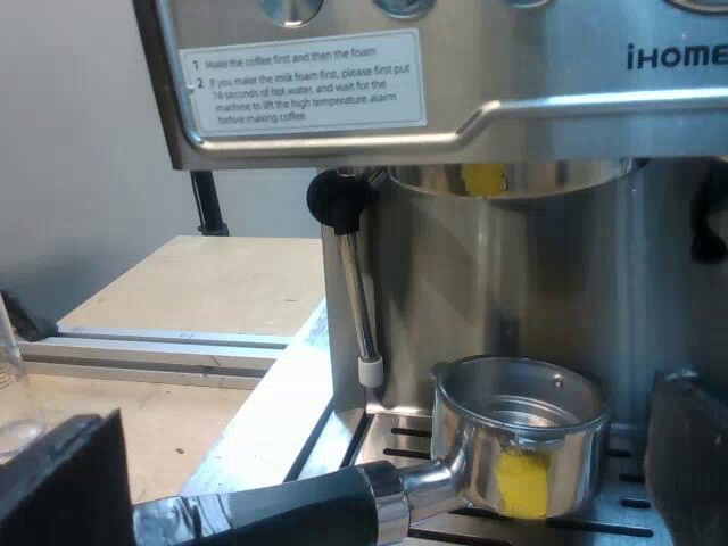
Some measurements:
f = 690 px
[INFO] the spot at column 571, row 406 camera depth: 27 centimetres
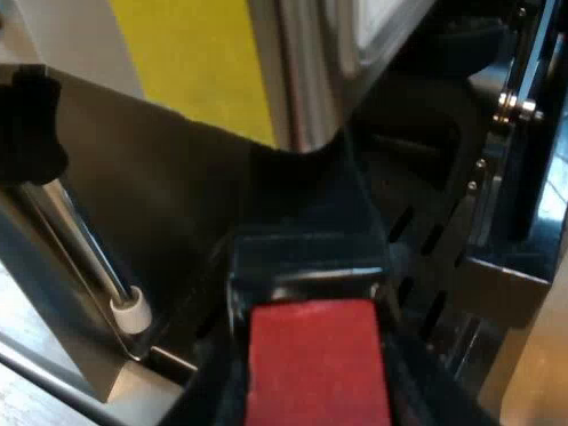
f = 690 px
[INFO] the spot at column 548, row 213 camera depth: 17 centimetres
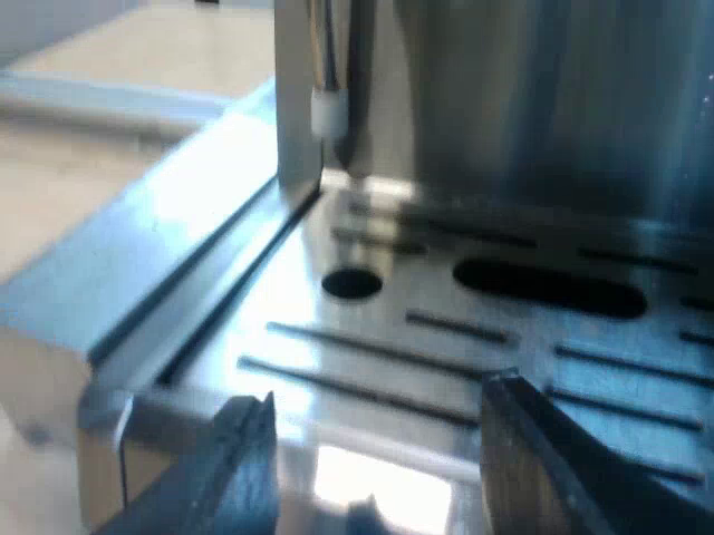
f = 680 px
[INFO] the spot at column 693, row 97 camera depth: 20 centimetres
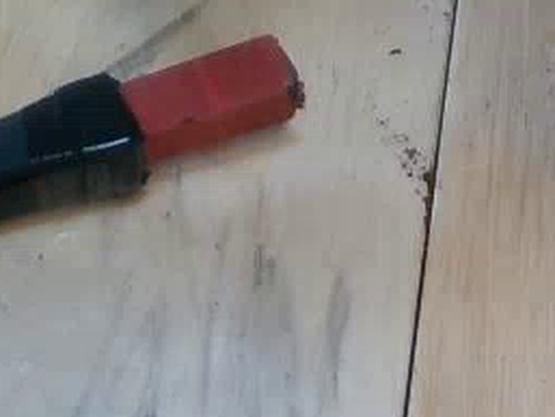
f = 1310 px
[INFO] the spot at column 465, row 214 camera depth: 37 centimetres
